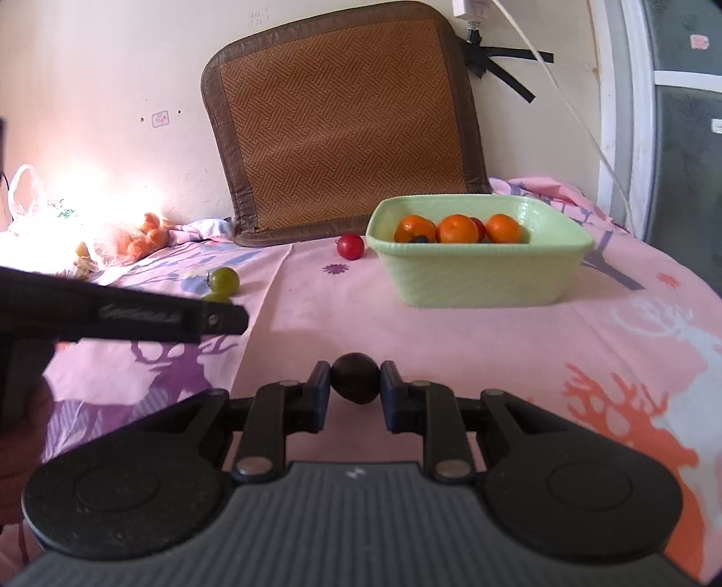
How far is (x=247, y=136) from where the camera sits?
44.0 cm

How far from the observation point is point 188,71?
39.5 cm

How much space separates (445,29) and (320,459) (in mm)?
516

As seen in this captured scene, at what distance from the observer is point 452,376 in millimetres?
174

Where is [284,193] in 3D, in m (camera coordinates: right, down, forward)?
(-0.101, -0.142, 0.480)

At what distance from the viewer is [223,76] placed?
15.44 inches

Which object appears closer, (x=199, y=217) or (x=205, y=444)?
(x=205, y=444)

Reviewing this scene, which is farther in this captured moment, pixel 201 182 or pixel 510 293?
pixel 201 182

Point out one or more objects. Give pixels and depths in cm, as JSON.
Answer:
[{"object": "basin", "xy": [483, 275], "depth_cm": 20.9}, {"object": "dark plum-like fruit", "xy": [355, 379], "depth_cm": 13.0}]

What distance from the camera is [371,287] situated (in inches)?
10.80

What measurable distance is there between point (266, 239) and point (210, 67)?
283mm

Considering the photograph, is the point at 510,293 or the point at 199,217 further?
the point at 199,217

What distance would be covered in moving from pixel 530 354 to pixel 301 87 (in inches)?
16.89

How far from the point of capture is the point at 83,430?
144 mm

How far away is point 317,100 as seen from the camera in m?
0.414

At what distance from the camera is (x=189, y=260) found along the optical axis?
15.74 inches

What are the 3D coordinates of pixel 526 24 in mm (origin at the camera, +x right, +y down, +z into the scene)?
(272, -414, 349)

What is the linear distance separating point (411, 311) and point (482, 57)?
0.411 metres
